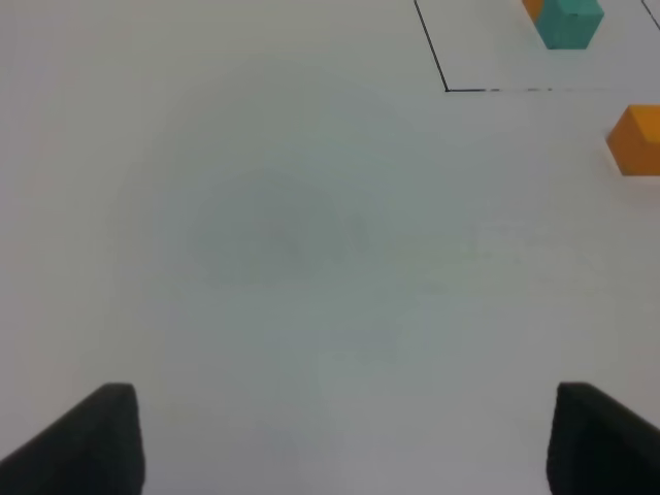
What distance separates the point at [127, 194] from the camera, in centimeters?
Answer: 42.9 cm
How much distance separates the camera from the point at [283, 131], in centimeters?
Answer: 47.9 cm
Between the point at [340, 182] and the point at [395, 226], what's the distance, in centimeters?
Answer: 5.3 cm
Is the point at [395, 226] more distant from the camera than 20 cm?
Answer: yes
